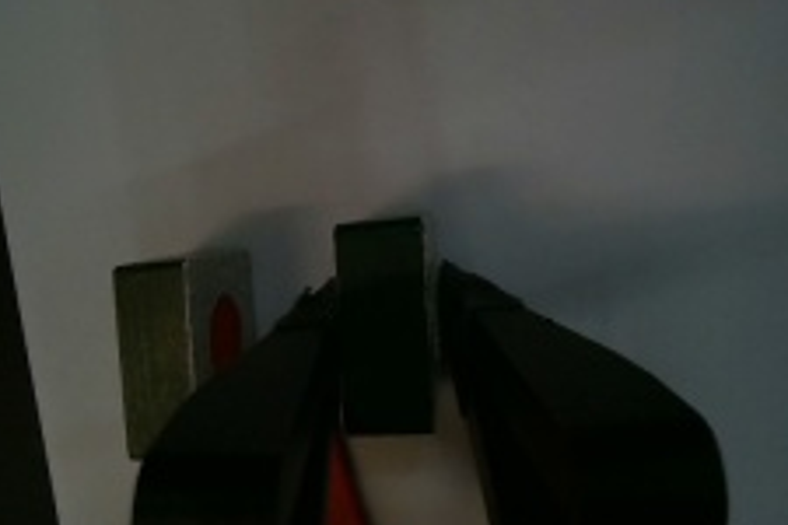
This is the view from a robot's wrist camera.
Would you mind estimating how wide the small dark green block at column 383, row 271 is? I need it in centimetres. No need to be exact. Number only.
2
